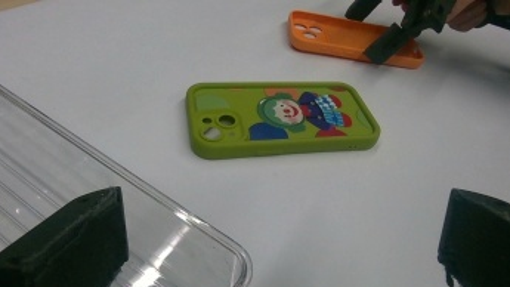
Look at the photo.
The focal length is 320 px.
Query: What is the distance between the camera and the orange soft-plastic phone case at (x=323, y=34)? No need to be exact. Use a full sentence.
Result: From the look of it, the orange soft-plastic phone case at (x=323, y=34) is 0.37 metres from the camera.
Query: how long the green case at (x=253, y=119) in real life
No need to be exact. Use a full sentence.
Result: Along its longest axis, the green case at (x=253, y=119) measures 0.15 metres.
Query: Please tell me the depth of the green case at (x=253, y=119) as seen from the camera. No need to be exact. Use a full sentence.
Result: The green case at (x=253, y=119) sits 0.25 metres from the camera.
